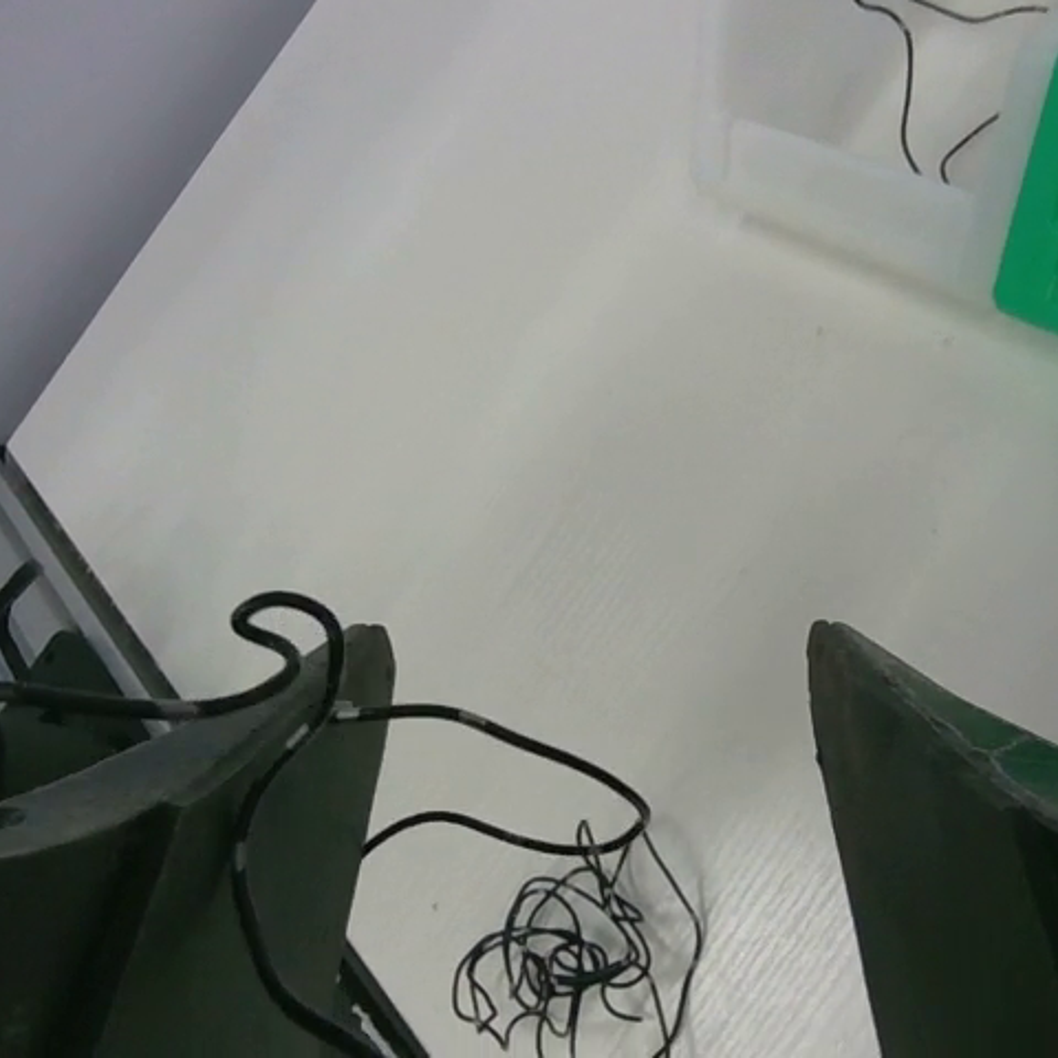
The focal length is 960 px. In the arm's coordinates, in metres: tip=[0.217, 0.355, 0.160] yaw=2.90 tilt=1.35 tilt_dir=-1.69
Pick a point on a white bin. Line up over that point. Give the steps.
White bin: at (799, 155)
Spot straight below the gripper: (854, 783)
Offset right in the picture ≈ 0.016 m (measured parallel to the ground, though from here the point appears left of the landing spot)
Offset up in the picture ≈ 0.185 m
Picture right, in the arm's axes = (cos(yaw), sin(yaw)) = (cos(2.90), sin(2.90)) = (-0.971, 0.239)
Picture up, in the arm's axes = (-sin(yaw), cos(yaw)) = (-0.239, -0.971)
Move = offset right * picture right + offset up * picture up = 0.016 * (-0.971, 0.239) + 0.185 * (-0.239, -0.971) = (-0.060, -0.176) m
Target = tip + move = (0.217, 0.355) + (-0.060, -0.176) = (0.157, 0.179) m
Length of the move = sqrt((-0.060)^2 + (-0.176)^2) = 0.186 m
Already lined up (within 0.02 m)? 0.186 >= 0.02, so no
